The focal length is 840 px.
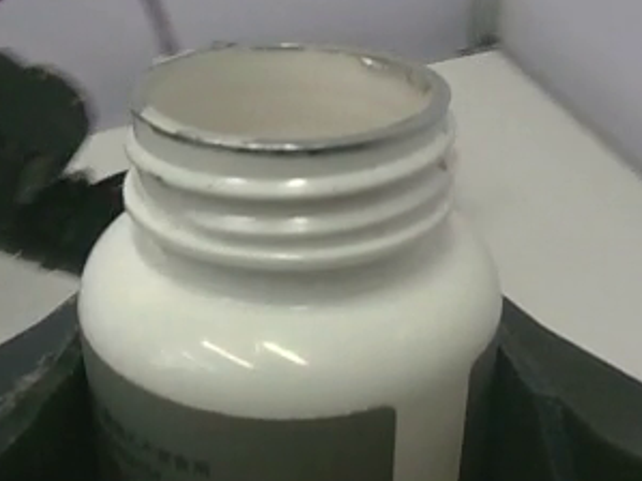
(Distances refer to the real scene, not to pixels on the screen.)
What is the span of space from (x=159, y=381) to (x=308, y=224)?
0.023 meters

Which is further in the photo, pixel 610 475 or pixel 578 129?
pixel 578 129

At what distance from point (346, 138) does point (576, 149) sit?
83.4 cm

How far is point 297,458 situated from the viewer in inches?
3.31

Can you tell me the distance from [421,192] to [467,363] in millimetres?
20

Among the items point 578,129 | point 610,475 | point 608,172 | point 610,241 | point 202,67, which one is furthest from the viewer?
point 578,129

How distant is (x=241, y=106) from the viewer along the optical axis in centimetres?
8.7

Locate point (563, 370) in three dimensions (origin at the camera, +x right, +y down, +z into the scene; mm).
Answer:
(26, 14, 90)

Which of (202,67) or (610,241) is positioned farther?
(610,241)

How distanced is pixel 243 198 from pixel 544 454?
0.036 metres

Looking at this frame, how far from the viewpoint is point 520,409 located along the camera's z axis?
0.282ft

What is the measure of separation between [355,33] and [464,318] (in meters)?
0.984

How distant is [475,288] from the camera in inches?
3.57

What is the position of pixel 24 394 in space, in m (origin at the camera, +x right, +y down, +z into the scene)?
(-0.031, 0.016, 0.087)

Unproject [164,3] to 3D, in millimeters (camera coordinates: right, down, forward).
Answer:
(-175, -265, 913)

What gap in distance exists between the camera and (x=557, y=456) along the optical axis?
0.076 metres

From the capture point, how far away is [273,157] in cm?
7.4

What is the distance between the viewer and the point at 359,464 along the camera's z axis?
8.6 centimetres

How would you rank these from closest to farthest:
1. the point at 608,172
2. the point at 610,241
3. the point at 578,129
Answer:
the point at 610,241, the point at 608,172, the point at 578,129

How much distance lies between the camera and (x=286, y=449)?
8.4cm

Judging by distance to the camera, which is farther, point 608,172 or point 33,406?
point 608,172

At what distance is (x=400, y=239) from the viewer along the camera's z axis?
0.081 m
